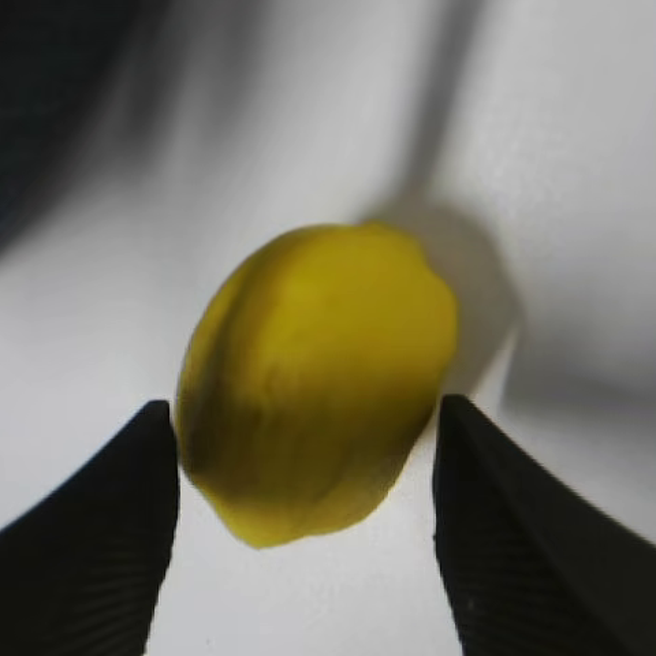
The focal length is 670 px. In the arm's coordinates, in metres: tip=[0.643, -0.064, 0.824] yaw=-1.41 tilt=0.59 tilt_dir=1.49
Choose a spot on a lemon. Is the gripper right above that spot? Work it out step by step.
Lemon: pixel (319, 377)
Where the gripper would land: (394, 369)
Offset right in the image: about 0.008 m (measured parallel to the ground, though from here the point appears left of the landing spot)
Offset up in the image: about 0.017 m
Image right, in the arm's axes = (cos(yaw), sin(yaw)) = (cos(-1.41), sin(-1.41)) = (0.160, -0.987)
Image up, in the arm's axes = (-sin(yaw), cos(yaw)) = (0.987, 0.160)
Move = offset right * image right + offset up * image up = 0.008 * (0.160, -0.987) + 0.017 * (0.987, 0.160) = (0.018, -0.005) m
Target = tip + move = (0.643, -0.064) + (0.018, -0.005) = (0.661, -0.069) m
Distance to move = sqrt(0.018^2 + (-0.005)^2) = 0.019 m
Lined up (within 0.02 m)? 0.019 < 0.02, so yes
